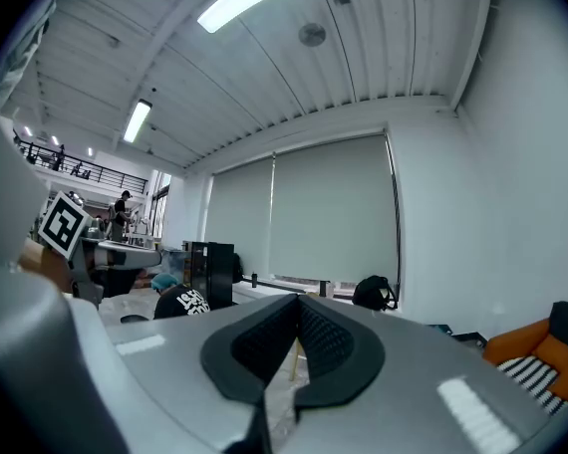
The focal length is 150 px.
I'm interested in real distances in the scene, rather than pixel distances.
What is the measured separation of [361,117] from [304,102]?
782mm

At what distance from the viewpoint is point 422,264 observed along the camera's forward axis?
108.8cm

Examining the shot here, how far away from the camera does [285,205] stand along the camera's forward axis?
2187 millimetres

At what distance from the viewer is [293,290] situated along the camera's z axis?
6.775 feet

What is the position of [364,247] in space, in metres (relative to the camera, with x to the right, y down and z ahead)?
(0.935, 0.246, 1.604)

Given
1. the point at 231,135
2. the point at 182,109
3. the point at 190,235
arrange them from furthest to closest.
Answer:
the point at 190,235
the point at 231,135
the point at 182,109

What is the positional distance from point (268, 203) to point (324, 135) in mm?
1314

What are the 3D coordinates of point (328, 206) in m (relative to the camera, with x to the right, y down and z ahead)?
(0.569, -0.264, 1.862)

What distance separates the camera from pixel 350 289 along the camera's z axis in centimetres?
176.0

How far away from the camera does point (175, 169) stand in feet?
10.987

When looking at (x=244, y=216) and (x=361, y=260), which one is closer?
(x=361, y=260)

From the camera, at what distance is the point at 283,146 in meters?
2.169

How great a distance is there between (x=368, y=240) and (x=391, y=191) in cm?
65.4

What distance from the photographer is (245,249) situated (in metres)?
2.506

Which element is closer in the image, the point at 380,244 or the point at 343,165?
the point at 380,244

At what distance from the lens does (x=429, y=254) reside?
105.5cm

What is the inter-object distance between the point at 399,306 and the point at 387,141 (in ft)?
6.549

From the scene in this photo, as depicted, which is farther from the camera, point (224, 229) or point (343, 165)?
point (224, 229)

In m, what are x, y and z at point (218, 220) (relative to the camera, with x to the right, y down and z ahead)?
(-1.327, -0.126, 2.953)

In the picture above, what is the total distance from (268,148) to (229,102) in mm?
917

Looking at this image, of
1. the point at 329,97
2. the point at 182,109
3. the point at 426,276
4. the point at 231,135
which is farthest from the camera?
the point at 231,135

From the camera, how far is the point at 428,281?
3.371 feet

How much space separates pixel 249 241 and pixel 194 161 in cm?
257.7
